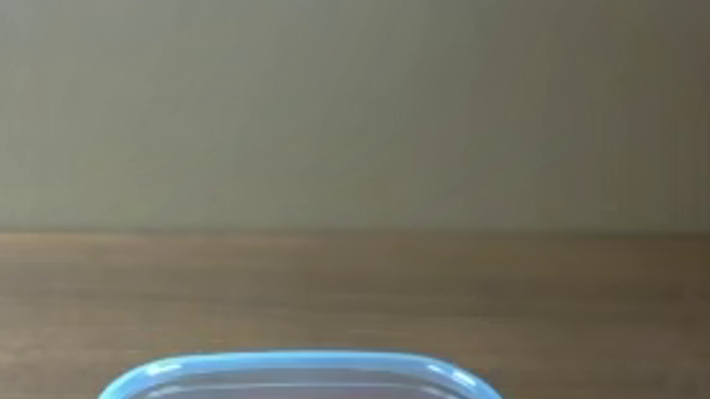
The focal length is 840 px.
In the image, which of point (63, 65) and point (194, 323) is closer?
point (194, 323)

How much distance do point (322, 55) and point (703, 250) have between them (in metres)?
0.34

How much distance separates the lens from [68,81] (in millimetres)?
569

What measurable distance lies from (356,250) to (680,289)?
227 mm

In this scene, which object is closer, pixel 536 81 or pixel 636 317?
pixel 636 317

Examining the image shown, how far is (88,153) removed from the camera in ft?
1.94

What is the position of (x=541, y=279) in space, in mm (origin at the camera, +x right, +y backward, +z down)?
(129, -611, 57)

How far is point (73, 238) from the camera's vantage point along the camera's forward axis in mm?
595

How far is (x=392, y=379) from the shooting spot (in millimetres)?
346

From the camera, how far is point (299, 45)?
0.59 m

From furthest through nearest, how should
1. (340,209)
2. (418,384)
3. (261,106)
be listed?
(340,209) > (261,106) > (418,384)

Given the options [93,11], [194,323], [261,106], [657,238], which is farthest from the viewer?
[657,238]

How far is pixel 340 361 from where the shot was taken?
0.34m

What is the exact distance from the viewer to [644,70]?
658 mm

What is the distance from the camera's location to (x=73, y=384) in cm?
42.6

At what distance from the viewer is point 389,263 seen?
1.996ft

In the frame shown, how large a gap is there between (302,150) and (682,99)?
0.957 ft

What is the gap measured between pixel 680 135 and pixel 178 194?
0.39 metres

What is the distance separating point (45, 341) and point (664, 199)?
0.49m

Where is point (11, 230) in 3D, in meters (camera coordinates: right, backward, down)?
(-0.256, -0.594, 0.023)

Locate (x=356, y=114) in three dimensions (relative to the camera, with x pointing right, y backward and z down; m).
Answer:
(-0.001, -0.623, -0.061)

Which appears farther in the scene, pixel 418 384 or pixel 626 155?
pixel 626 155

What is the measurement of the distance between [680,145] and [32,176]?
0.50 meters
